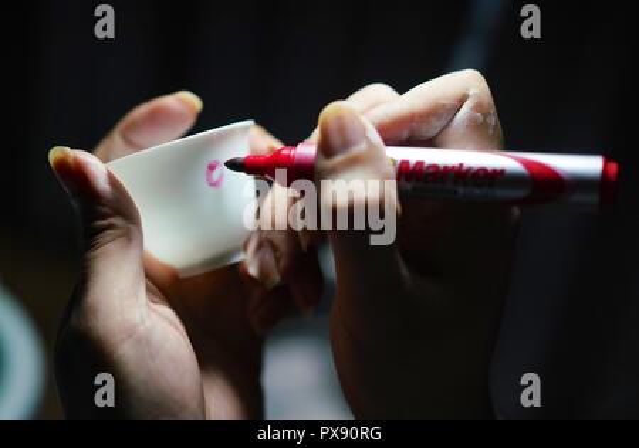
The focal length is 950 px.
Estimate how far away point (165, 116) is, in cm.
43.5
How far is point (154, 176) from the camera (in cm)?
33.3
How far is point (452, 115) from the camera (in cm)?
35.6
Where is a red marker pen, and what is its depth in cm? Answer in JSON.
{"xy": [470, 175], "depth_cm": 31.0}
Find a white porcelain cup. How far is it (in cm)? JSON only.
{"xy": [192, 199], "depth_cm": 34.3}
